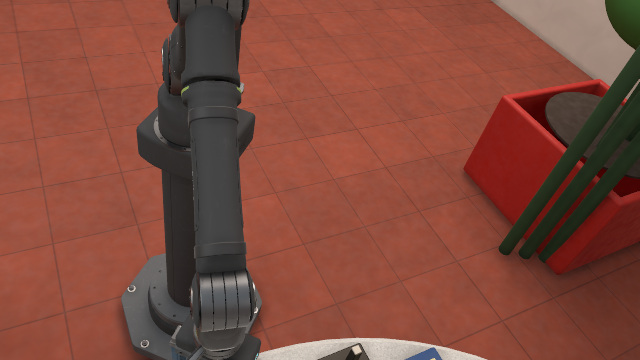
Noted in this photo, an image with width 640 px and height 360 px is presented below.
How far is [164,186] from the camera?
1.273 metres

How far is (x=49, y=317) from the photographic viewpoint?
1655 millimetres

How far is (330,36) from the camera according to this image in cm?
331.3

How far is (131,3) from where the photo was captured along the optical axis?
3.133m

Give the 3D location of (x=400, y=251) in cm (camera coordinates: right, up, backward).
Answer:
(34.4, -30.6, -213.5)

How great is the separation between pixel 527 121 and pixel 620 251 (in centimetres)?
83.3

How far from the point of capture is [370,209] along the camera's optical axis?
227.5 centimetres

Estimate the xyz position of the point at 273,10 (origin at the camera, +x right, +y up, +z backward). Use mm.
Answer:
(-318, 1161, -3416)

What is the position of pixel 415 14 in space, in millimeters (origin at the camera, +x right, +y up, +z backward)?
(726, 1257, -3790)

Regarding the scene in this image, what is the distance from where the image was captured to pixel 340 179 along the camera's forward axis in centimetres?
237.5

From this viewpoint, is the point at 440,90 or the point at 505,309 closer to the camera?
the point at 505,309

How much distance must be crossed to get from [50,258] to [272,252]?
810 mm

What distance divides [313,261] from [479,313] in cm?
69.3

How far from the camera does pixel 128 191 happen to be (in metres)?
2.086

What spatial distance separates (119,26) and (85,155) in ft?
3.616

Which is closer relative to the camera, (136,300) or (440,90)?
(136,300)

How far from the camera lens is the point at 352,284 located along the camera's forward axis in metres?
1.971

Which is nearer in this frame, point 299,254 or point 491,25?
point 299,254

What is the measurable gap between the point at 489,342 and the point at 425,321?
25.4cm

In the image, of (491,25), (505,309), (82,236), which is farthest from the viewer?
(491,25)

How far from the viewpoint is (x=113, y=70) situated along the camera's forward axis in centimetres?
263.1

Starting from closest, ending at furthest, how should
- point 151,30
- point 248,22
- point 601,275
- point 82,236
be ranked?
point 82,236, point 601,275, point 151,30, point 248,22

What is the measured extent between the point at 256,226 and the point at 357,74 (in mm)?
1371
